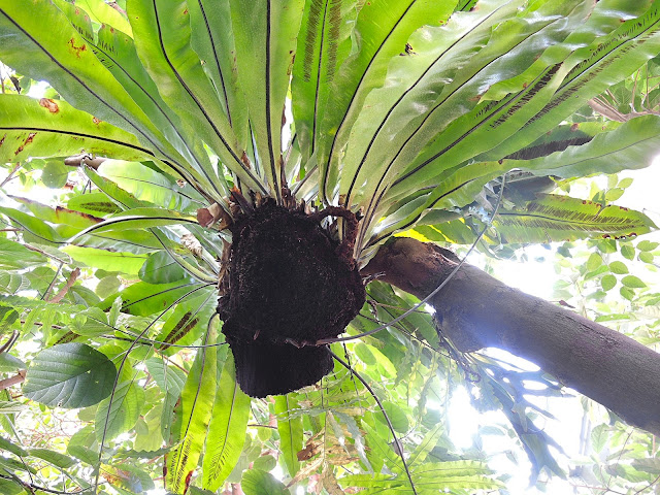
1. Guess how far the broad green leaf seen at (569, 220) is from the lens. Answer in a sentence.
It's 1.243 metres away.
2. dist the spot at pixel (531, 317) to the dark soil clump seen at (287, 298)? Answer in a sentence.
They're about 0.414 metres apart.
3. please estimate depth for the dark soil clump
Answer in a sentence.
It's about 1.089 metres away.
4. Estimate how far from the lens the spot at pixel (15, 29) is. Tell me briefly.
About 1.011 metres from the camera.
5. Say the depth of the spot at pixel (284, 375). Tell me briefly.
Around 1.167 metres.
